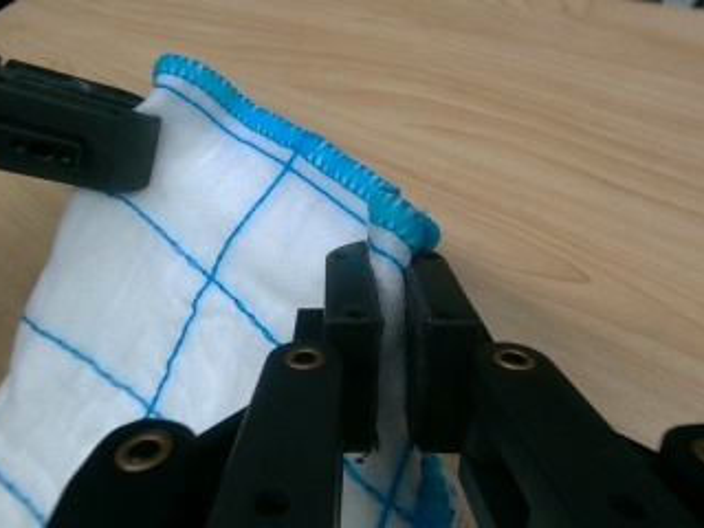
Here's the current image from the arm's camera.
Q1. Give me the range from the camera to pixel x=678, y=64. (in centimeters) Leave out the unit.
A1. 23.7

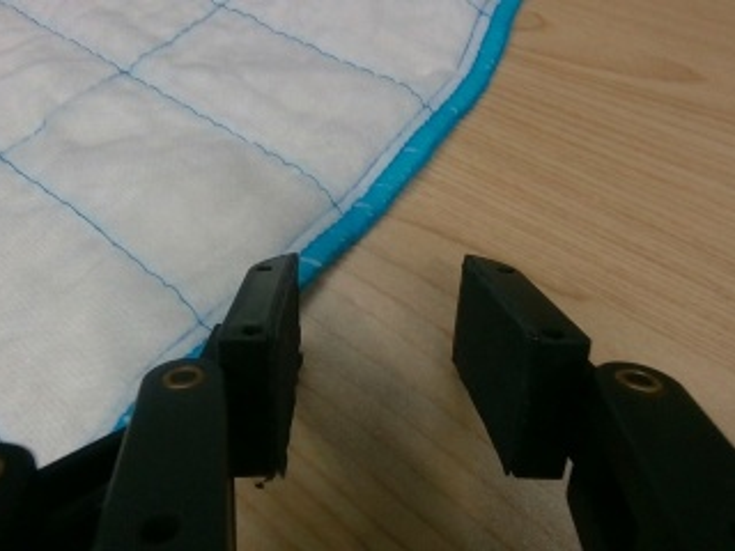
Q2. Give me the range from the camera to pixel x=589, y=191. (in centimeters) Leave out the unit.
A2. 13.8

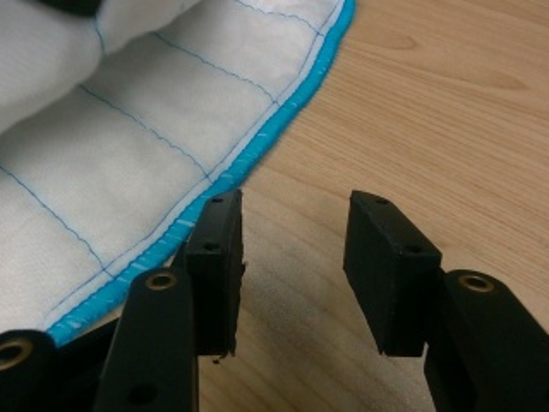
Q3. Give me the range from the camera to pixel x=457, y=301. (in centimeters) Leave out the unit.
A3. 6.3

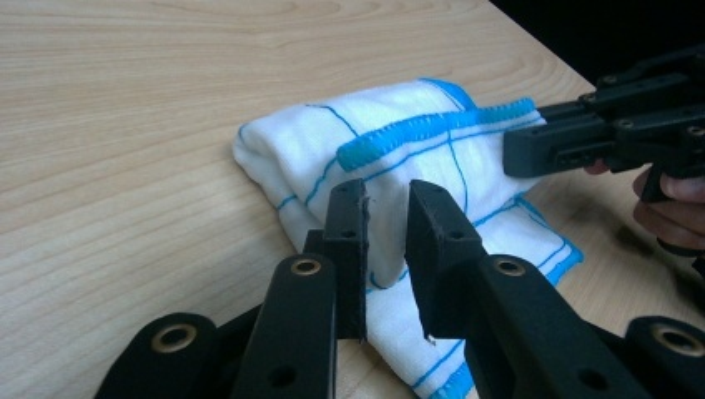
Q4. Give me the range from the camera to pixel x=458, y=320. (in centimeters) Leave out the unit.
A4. 7.4

